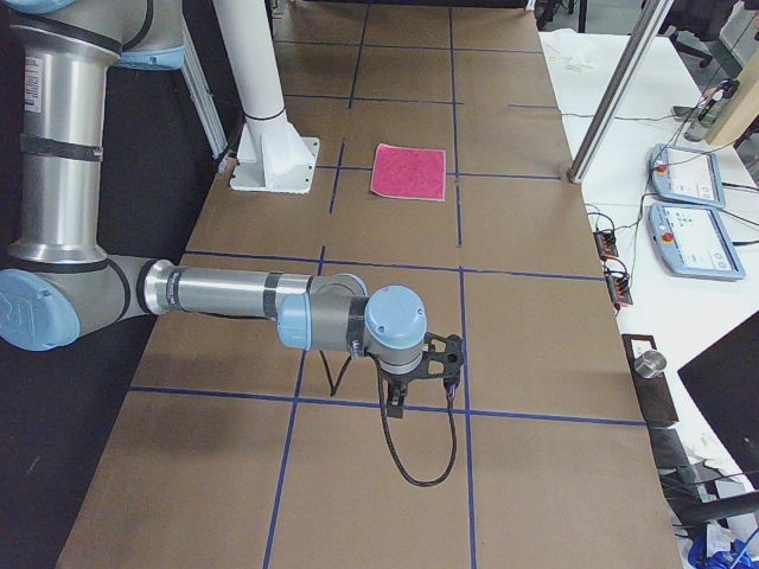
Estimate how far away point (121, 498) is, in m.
0.90
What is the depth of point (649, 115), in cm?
181.4
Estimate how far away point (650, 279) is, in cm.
134.4
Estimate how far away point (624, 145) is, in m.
1.71
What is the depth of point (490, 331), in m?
1.12
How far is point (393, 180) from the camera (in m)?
1.45
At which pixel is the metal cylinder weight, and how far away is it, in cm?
(649, 364), 108.1 cm
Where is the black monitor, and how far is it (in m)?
(722, 381), 0.885 m
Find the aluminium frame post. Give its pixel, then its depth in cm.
(648, 18), 102.5 cm
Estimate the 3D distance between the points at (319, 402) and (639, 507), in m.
0.70
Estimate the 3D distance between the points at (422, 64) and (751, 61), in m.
1.17
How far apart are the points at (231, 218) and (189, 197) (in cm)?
25.3
